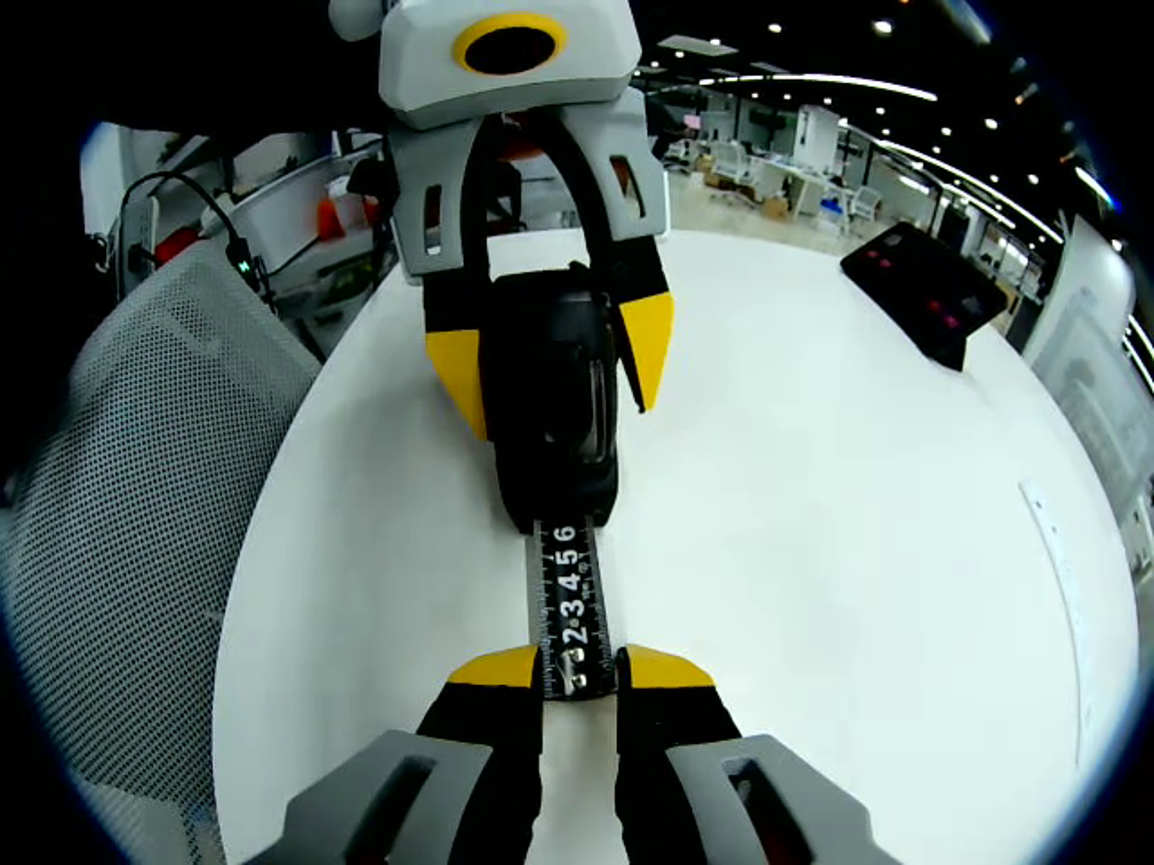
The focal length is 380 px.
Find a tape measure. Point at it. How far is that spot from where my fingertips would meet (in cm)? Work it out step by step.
Where the fingertips would meet: at (593, 632), depth ~ 12.5 cm
Tape measure: at (574, 626), depth ~ 12.0 cm
Ahead = object depth - fingertip depth = 12.0 - 12.5 = -0.5 cm
Right of the fingertips ~ -0.7 cm
Down from the fingertips ~ -0.5 cm
Total distance = sqrt(ahead**2 + right**2 + down**2) = sqrt((-0.5)**2 + (-0.7)**2 + (-0.5)**2) = 1.0 cm
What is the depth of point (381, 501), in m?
0.172
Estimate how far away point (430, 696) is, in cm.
11.4
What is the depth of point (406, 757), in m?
0.046
